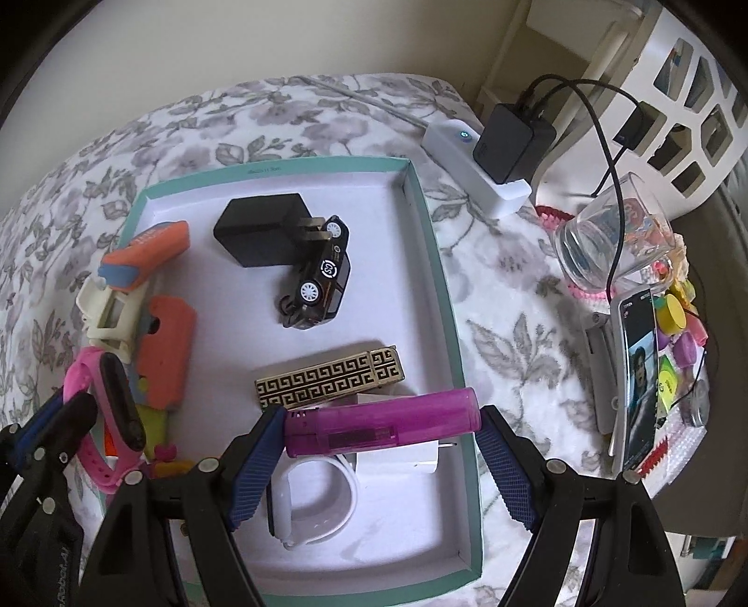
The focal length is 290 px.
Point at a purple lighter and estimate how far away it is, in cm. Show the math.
Pixel: (367, 427)
Opposite edges: (379, 401), (385, 448)
Apparent size = √((385 − 379)² + (448 − 401)²) = 47 px
Real size ≈ 1.9 cm
Distance from the camera = focal length × real size ÷ apparent size = 290 × 1.9 ÷ 47 = 11.7 cm
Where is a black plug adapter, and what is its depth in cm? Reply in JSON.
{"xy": [513, 144], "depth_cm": 16.6}
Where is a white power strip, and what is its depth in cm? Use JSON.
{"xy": [450, 142], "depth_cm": 21.7}
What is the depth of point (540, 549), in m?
0.041
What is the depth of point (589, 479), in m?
0.062
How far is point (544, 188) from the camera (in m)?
0.245
